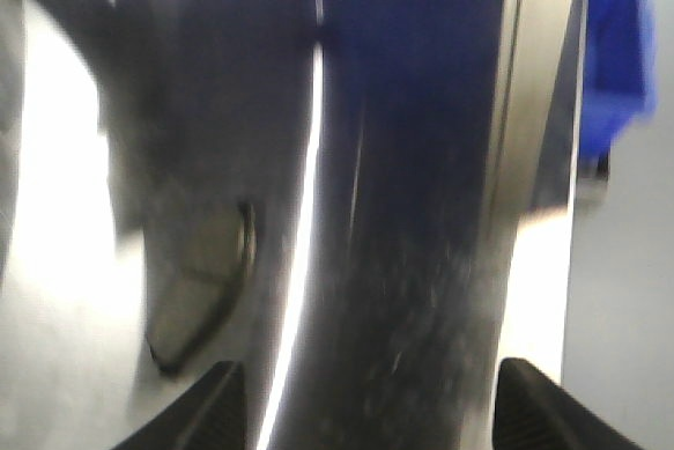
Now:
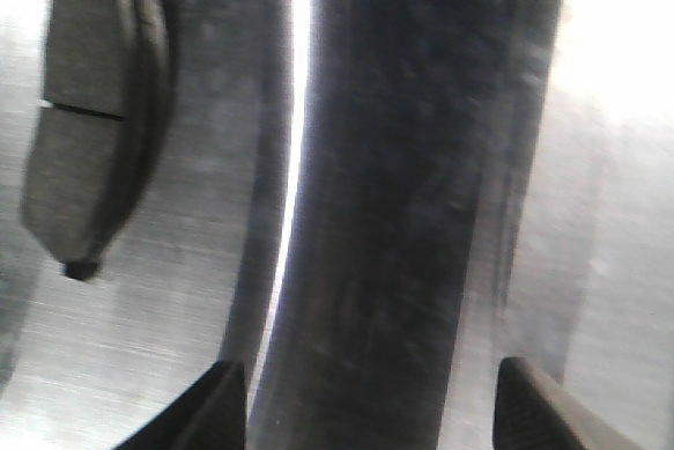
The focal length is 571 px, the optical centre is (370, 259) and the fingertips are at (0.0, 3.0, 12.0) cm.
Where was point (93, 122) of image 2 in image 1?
[205, 284]
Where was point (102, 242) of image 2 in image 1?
[190, 352]
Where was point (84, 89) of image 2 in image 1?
[209, 266]
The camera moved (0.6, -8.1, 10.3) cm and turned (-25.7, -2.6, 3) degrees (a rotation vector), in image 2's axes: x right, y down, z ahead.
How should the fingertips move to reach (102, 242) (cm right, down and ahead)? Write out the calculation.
In image 1: (190, 352)
Lens distortion: small
Corrected for the turn = (190, 352) rotated by (25.7, 2.6, -3) degrees = (213, 100)
Shift in y = 100 − 242 = -142 px
Pixels from centre = 100 − 259 = -159 px
Depth = (focal length × move down − pixels from centre × move ahead) ÷ shift = (571 × (-8.1) − (-159) × 10.3) ÷ (-142) = (-4625.1 − (-1637.7)) ÷ (-142) = -2987.4 ÷ (-142) = 21.0 cm
Right of the camera = (x − centre x) × depth ÷ focal length = (102 − 370) × 21.0 ÷ 571 = -9.9 cm
Down from the camera = (y − centre y) × depth ÷ focal length = (242 − 259) × 21.0 ÷ 571 = -0.6 cm
From the fingertips = (right, down, depth) − fingertips = (-9.9, -0.6, 21.0) − (0.0, 3.0, 12.0) = (-9.9, -3.6, 9.0) cm
Between the fingers? no
